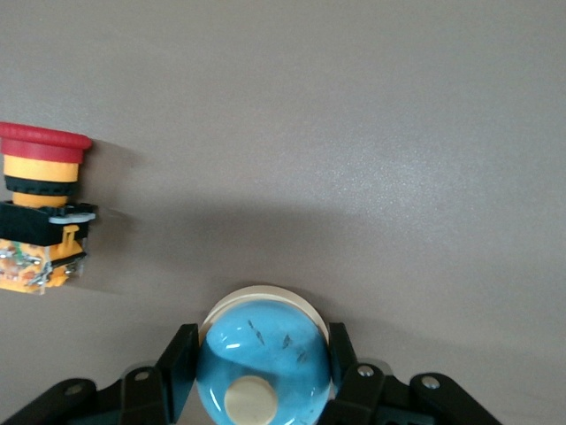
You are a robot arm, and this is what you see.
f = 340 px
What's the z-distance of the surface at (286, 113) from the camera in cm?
17.3 cm
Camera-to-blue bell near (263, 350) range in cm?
13.3 cm
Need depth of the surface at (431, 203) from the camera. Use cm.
17.0 cm
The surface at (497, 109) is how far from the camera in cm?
16.6 cm
